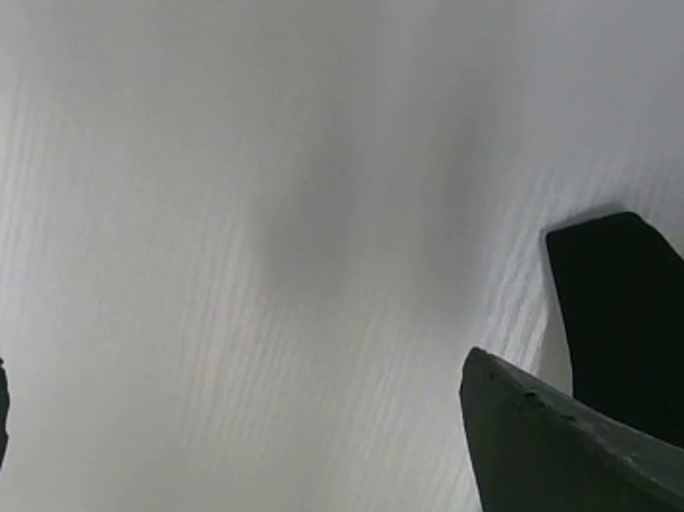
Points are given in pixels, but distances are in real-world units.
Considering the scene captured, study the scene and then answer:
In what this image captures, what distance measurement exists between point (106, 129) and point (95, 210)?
0.093 feet

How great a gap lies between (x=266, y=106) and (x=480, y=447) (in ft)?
0.46

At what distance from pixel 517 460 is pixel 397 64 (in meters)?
0.15

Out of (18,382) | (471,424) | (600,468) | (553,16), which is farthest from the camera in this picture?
(18,382)

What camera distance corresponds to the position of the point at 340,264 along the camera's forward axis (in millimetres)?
250

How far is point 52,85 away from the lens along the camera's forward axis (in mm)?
249

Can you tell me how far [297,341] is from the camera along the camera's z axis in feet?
0.84

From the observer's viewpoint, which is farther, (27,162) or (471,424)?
(27,162)

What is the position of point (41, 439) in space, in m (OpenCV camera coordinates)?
(-0.113, 0.069, 0.271)

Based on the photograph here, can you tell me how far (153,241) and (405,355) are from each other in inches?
3.68

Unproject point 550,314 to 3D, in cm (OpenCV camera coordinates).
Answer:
(6.5, 1.9, 24.6)

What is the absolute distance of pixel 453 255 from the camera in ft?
0.81

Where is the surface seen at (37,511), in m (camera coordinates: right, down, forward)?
(-0.117, 0.098, 0.276)

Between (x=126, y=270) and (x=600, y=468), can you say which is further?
(x=126, y=270)

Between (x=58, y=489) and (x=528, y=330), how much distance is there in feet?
0.59

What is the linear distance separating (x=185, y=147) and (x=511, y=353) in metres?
0.13

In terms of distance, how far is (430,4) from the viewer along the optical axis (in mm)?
234

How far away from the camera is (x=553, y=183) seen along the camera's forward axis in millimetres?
239

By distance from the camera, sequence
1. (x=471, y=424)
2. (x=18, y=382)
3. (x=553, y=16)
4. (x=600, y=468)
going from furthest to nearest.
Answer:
(x=18, y=382)
(x=553, y=16)
(x=471, y=424)
(x=600, y=468)

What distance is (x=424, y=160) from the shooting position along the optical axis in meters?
0.24

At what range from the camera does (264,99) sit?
243mm

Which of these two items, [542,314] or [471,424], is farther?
[542,314]

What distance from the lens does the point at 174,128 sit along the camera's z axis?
9.75 inches
